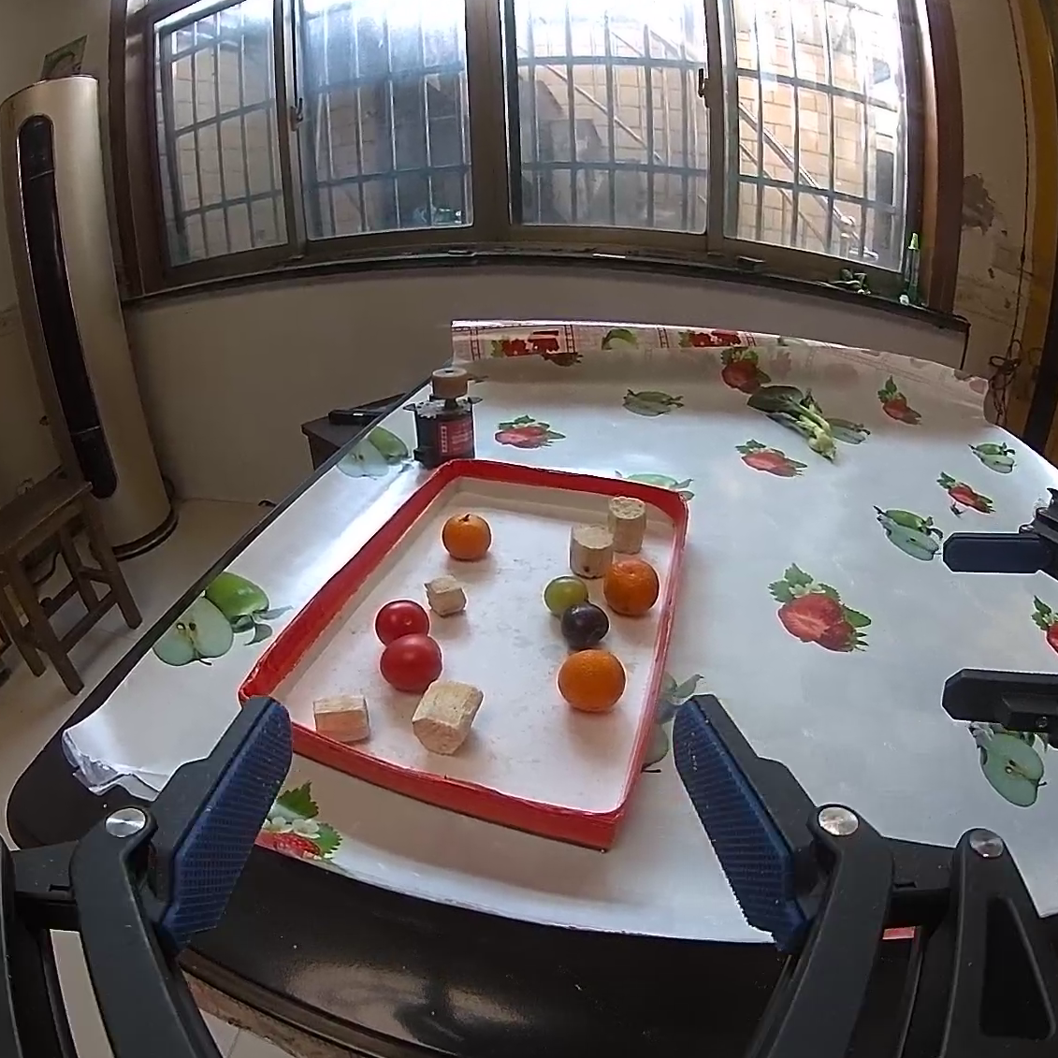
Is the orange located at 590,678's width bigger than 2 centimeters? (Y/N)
Y.
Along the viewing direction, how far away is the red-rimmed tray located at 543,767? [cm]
The red-rimmed tray located at 543,767 sits about 26.9 centimeters away.
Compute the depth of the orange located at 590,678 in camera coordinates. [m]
Roughly 0.283 meters.
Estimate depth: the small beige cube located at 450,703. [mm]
It's about 271 millimeters away.
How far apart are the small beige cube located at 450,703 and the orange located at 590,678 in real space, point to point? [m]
The distance is about 0.072 meters.
